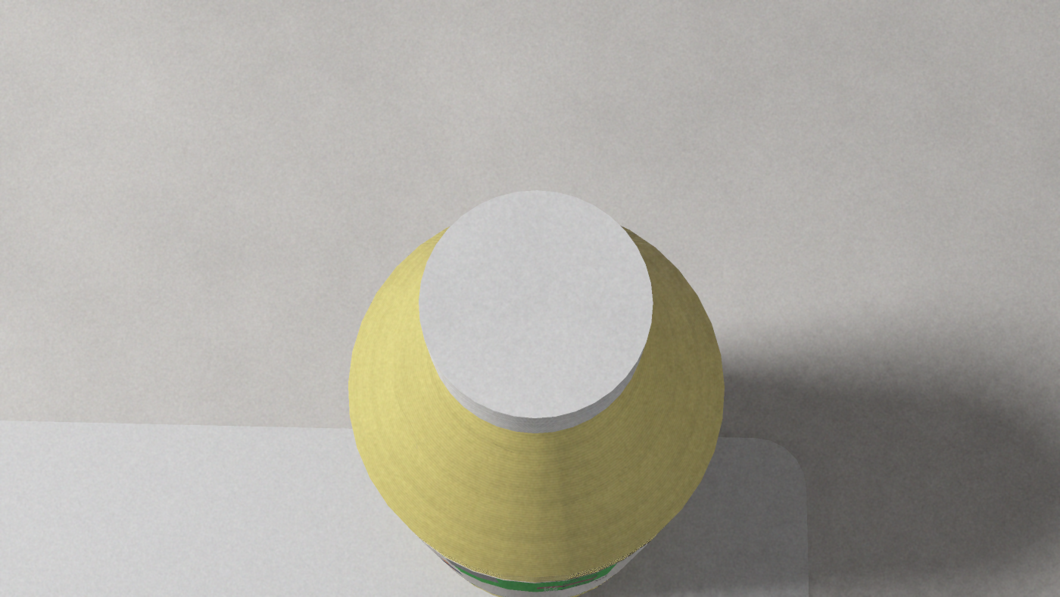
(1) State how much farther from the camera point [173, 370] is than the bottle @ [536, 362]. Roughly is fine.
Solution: 20 cm
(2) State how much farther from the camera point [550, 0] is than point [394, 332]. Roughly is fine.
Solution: 18 cm
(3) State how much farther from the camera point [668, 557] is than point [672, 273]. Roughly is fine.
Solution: 13 cm
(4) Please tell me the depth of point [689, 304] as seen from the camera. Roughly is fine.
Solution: 24 cm
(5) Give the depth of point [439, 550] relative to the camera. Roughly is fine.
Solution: 23 cm
